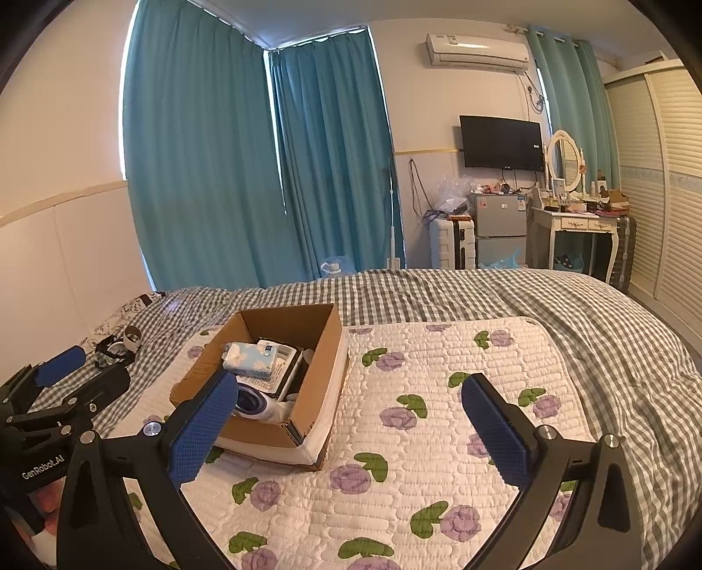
[request] Find the distance between point (145, 226) and the camera. (Unit: centimeters) Answer in a sentence.
[reply] Point (145, 226) sits about 84 cm away.
[request] Find the distance between point (538, 343) and the camera. (Unit: centimeters) Answer in a sentence.
[reply] Point (538, 343) sits about 37 cm away.
[request] Find the distance between point (458, 148) and the camera. (Unit: centimeters) Answer in a sentence.
[reply] Point (458, 148) sits about 179 cm away.
[request] Find the distance between point (499, 110) and the camera. (Unit: centimeters) Answer in a sentence.
[reply] Point (499, 110) sits about 156 cm away.
[request] Find the distance between point (207, 191) and the camera. (Unit: centimeters) Answer in a sentence.
[reply] Point (207, 191) sits about 122 cm away.
[request] Find the distance between point (374, 203) and the camera. (Unit: centimeters) Answer in a sentence.
[reply] Point (374, 203) sits about 216 cm away.
[request] Range to point (197, 162) in centimeters? Tell me briefly.
[reply] 112 cm or so.
